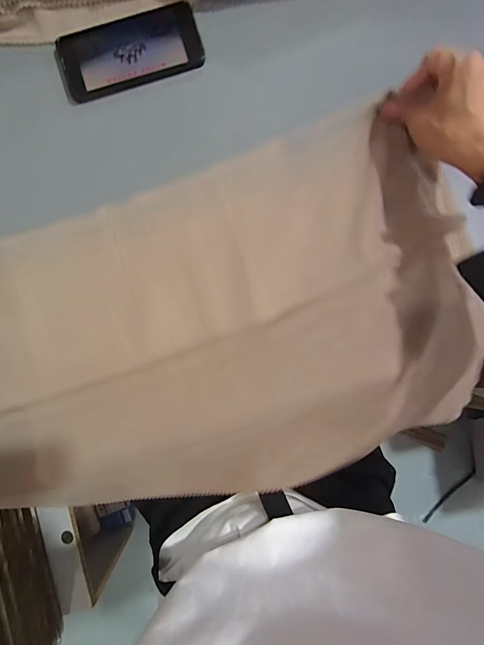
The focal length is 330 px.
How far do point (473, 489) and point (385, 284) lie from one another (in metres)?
1.02

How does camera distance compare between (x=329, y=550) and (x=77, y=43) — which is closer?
(x=329, y=550)

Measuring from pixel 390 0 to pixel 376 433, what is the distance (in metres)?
0.53

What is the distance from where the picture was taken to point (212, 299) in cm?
37.6

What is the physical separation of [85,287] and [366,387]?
0.35 metres

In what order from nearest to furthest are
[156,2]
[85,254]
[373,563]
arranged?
1. [373,563]
2. [85,254]
3. [156,2]

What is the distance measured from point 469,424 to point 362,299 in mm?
965

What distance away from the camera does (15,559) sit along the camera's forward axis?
0.56m

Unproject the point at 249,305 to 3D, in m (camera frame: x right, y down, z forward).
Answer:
(0.007, -0.017, 0.381)

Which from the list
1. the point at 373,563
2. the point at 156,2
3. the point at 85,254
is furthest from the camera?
the point at 156,2

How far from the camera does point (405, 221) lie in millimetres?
406

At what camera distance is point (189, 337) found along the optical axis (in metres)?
0.37

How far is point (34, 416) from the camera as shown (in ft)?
1.14

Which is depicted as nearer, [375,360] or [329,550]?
[329,550]

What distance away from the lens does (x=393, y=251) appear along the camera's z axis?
39.9 cm

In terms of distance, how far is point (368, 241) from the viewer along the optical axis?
0.40 m

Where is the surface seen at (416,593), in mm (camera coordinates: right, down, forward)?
(142, 225, 267)

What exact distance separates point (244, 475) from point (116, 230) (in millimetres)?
354

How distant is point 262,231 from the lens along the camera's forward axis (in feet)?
1.26

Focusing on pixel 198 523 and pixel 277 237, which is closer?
pixel 277 237

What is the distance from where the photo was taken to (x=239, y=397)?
0.41m

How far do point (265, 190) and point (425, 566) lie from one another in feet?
1.30

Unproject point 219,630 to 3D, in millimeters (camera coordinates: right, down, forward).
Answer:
(-20, 272, 266)
